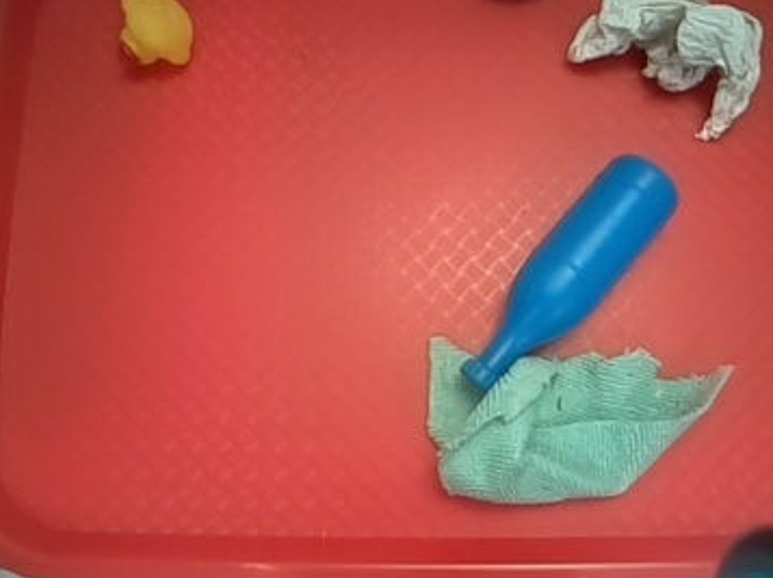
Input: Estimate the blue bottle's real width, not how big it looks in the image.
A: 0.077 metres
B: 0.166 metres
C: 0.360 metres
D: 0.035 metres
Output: D: 0.035 metres
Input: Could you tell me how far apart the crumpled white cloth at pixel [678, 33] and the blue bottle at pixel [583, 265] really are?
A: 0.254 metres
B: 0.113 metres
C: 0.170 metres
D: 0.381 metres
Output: B: 0.113 metres
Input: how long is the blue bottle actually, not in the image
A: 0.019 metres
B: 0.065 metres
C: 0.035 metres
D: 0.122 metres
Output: D: 0.122 metres
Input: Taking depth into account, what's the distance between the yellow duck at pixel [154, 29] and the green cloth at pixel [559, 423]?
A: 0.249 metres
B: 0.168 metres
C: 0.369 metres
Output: A: 0.249 metres
